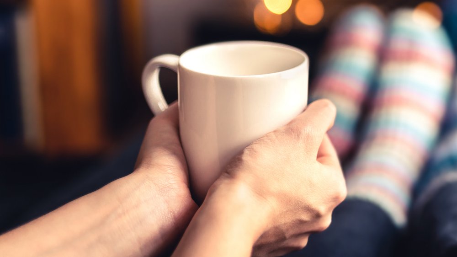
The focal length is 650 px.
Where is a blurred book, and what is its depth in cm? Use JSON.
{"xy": [29, 81], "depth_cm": 109.6}
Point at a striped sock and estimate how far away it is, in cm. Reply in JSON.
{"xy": [403, 114], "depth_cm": 77.3}
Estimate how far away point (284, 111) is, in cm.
43.9
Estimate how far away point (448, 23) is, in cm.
85.9
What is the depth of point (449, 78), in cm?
82.8
